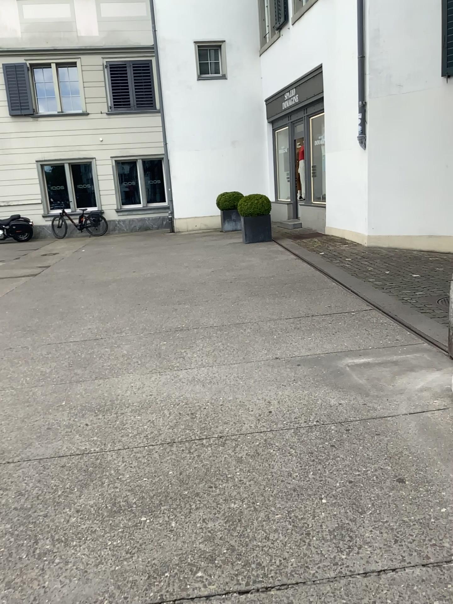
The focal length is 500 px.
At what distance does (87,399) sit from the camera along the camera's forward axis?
350 cm

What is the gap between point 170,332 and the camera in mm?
4910

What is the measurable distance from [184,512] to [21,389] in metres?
2.09

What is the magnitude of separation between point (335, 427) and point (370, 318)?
210 centimetres

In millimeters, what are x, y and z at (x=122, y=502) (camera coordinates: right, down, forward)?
(-470, 947, 2297)

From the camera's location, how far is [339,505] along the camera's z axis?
2145mm

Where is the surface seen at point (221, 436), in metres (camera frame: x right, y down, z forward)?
(-0.02, 0.79, 2.82)

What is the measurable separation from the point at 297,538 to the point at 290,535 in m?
0.03

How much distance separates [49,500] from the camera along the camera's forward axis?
7.78 ft

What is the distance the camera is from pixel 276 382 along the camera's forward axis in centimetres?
351

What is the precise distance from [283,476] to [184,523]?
0.53 metres

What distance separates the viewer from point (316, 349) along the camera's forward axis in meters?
4.06

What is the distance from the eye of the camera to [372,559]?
183cm

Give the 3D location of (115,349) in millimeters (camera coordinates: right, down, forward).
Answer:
(-993, 487, 4543)

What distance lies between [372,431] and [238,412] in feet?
2.68

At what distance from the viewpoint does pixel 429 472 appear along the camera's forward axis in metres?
2.31

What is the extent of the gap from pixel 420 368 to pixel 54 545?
8.37ft

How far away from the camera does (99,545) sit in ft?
6.68
